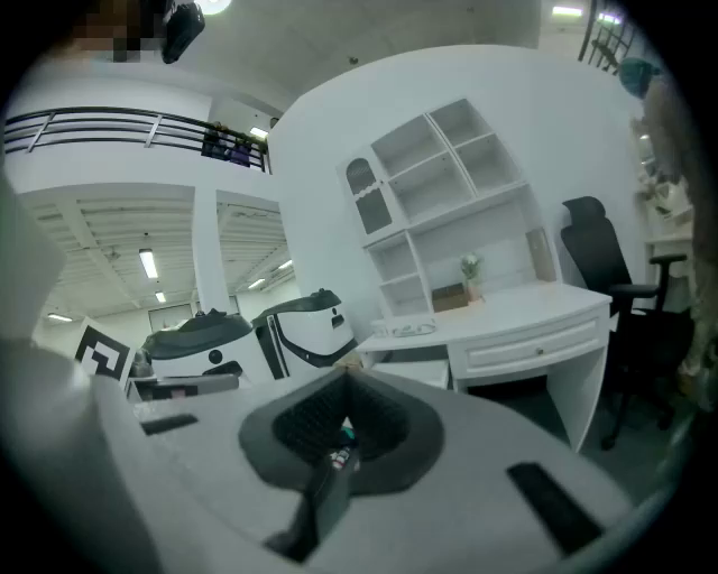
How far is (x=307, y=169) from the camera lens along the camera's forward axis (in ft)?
4.84

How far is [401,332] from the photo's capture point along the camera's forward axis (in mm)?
687

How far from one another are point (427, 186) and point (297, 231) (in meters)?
1.27

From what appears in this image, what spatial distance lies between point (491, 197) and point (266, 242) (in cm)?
340.2

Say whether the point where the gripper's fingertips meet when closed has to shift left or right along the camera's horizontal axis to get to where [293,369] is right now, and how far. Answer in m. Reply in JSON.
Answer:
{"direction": "left", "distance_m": 0.385}

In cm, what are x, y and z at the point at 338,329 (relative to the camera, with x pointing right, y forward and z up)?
(-11.4, 111.0, -28.7)

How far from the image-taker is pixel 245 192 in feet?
4.73

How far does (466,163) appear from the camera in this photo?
31.33 inches

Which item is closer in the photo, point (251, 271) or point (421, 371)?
point (421, 371)

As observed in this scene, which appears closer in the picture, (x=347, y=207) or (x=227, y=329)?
(x=227, y=329)

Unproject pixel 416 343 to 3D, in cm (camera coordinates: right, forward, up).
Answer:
(22.4, 58.1, -21.0)

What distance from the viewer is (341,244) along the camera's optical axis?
1391mm

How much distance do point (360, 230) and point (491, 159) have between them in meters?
0.95

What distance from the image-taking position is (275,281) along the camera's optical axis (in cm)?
481.7

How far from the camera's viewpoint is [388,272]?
1191 mm

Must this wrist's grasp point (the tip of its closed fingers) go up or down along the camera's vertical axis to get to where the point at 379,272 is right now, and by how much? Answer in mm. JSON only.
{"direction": "up", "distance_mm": 138}

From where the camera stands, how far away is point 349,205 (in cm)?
103.2

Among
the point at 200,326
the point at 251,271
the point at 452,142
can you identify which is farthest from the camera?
the point at 251,271

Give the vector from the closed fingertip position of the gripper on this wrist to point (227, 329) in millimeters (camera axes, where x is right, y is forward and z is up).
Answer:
(-509, 473, -120)

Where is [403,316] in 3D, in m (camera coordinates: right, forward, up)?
(0.302, 1.035, -0.192)

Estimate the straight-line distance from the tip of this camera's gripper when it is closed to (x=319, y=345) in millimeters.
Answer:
948

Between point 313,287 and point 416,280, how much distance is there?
974 millimetres

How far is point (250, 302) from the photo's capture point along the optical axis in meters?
5.48

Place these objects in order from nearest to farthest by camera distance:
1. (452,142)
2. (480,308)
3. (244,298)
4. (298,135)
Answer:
(480,308)
(452,142)
(298,135)
(244,298)

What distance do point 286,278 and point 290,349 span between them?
394.1 cm

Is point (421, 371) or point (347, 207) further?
point (347, 207)

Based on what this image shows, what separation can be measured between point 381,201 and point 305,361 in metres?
1.05
